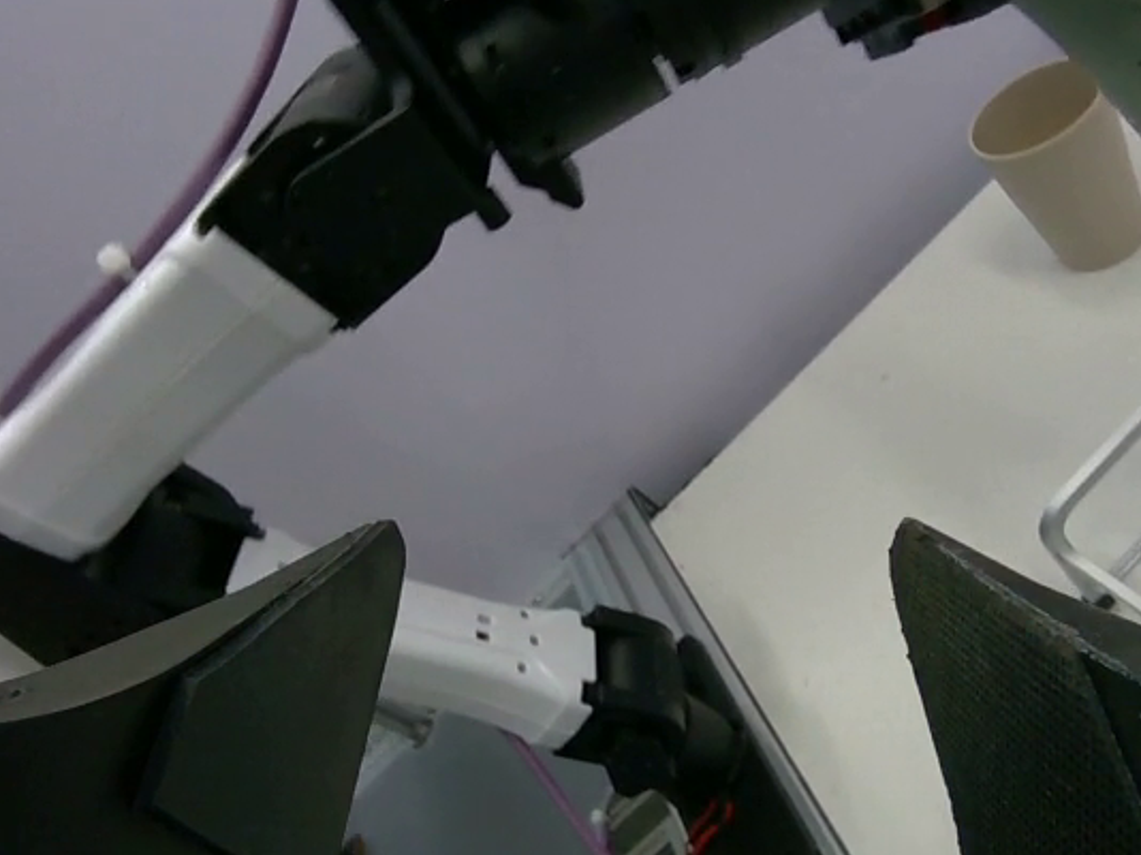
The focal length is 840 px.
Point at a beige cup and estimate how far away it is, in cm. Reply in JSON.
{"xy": [1060, 161], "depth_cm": 51.4}
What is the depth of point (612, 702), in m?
0.453
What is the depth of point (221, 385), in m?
0.290
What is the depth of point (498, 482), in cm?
74.9
